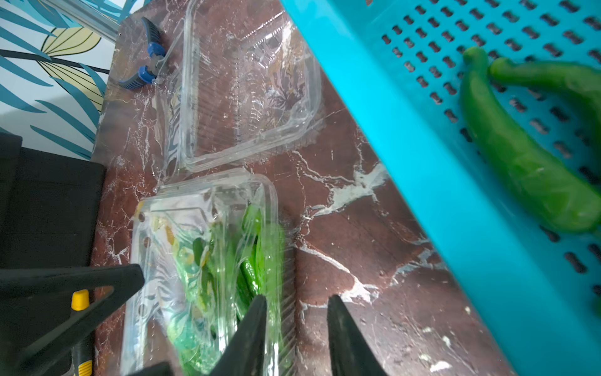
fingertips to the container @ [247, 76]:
22.7 centimetres
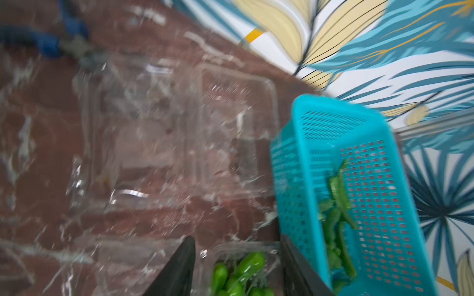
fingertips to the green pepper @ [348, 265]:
33.2 centimetres
